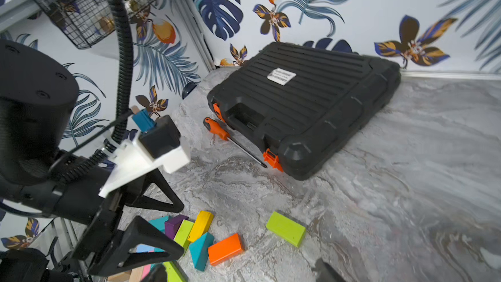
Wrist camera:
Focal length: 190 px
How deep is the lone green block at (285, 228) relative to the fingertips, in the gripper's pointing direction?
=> 18 cm
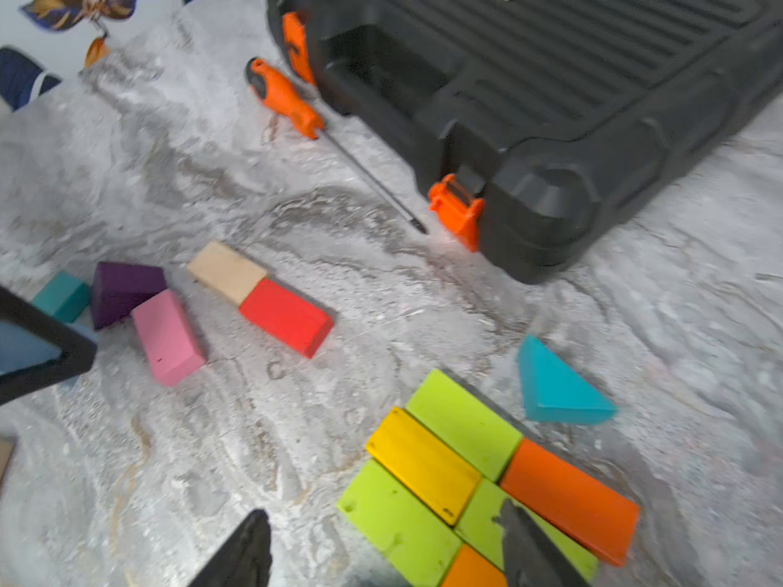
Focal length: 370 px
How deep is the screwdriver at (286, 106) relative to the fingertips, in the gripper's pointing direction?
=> 32 cm
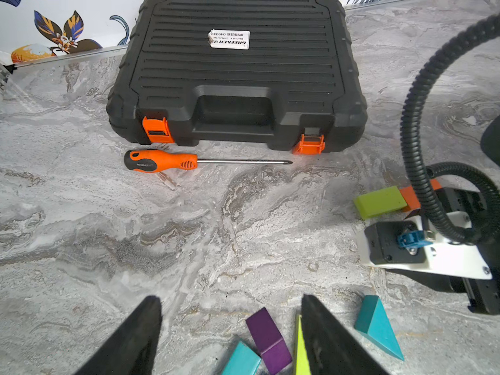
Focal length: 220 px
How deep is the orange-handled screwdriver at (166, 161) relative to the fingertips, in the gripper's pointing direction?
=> 25 cm
